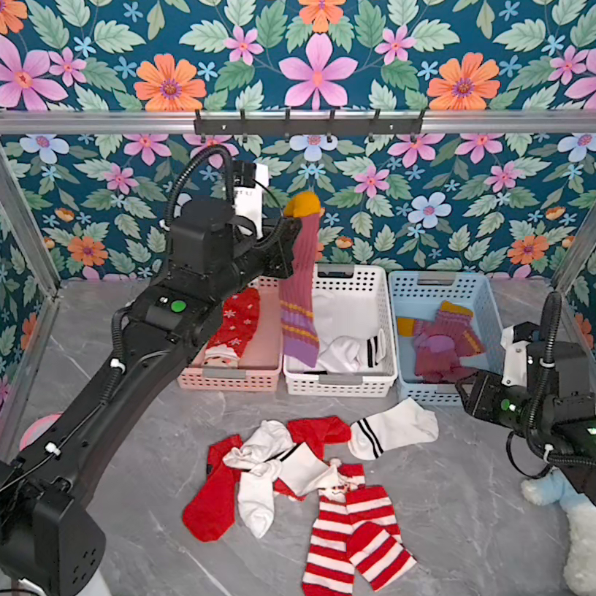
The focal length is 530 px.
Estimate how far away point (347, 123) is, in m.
0.944
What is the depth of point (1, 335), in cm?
108.5
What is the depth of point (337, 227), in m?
1.149
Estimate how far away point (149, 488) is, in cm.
92.9
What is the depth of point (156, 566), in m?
0.846
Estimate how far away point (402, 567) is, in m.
0.820
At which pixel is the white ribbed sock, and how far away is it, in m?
(269, 456), 0.922 m
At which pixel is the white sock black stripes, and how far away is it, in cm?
(375, 345), 107.7 cm
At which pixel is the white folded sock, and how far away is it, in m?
(407, 423), 0.991 m
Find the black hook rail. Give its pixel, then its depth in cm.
(330, 125), 93.1 cm
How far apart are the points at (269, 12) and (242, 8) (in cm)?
4.2
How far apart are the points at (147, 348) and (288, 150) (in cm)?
62.0
